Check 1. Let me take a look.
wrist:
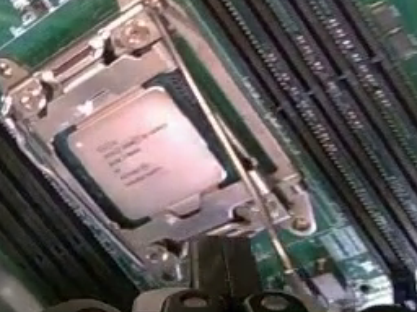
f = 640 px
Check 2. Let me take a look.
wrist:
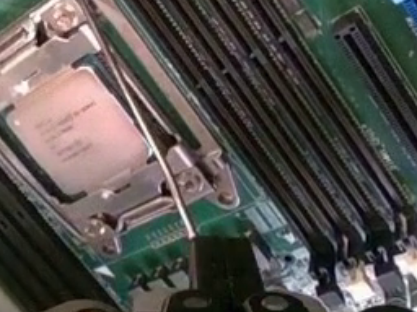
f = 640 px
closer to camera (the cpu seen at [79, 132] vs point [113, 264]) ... the cpu seen at [79, 132]
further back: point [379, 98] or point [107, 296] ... point [107, 296]
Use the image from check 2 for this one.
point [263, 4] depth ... 18.3 centimeters
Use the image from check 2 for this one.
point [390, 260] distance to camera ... 20.8 centimeters
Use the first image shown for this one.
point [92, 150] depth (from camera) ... 21.1 centimeters
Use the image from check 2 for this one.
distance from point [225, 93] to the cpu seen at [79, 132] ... 5.3 centimeters
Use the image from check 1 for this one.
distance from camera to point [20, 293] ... 26.9 centimeters
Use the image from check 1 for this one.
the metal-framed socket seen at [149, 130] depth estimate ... 20.2 centimeters
